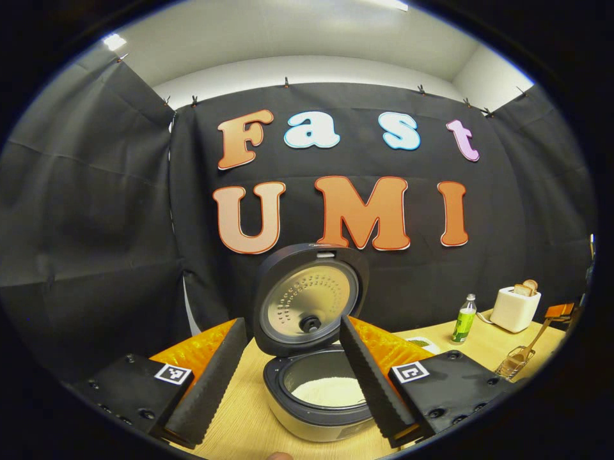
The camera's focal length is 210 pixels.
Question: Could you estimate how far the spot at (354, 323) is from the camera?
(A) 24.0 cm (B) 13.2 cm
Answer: B

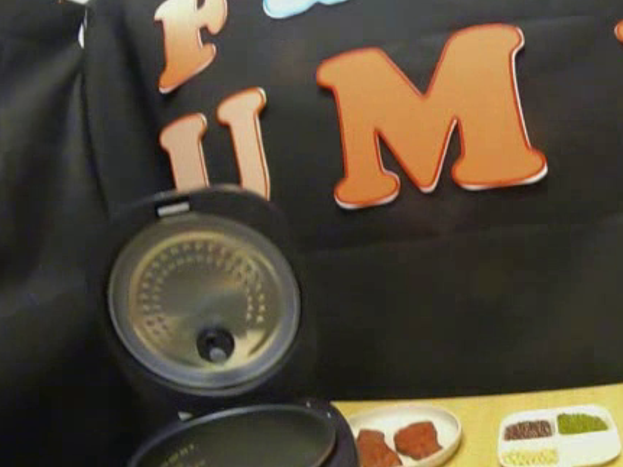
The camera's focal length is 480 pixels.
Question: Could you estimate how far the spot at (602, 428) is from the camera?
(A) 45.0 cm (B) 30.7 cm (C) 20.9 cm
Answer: A

